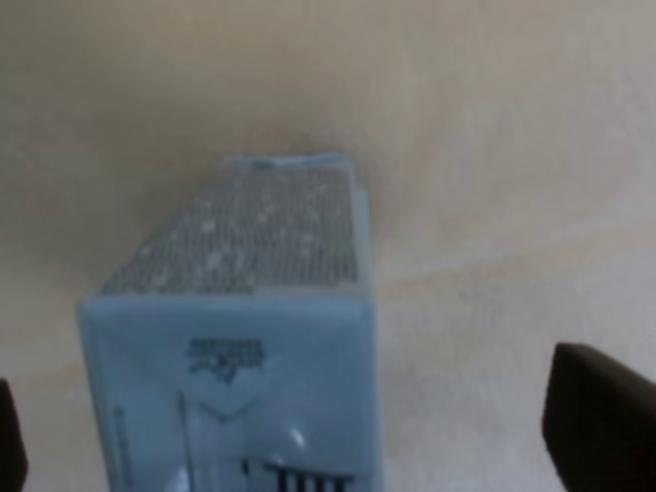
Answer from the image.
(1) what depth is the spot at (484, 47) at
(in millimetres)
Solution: 179 mm
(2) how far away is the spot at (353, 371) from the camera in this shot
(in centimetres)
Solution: 8.9 cm
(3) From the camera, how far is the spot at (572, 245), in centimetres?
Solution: 19.5 cm
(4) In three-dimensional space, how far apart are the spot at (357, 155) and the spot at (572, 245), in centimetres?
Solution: 7.2 cm
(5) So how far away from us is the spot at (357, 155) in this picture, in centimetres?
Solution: 18.7 cm
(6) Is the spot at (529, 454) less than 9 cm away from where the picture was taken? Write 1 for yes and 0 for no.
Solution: 0
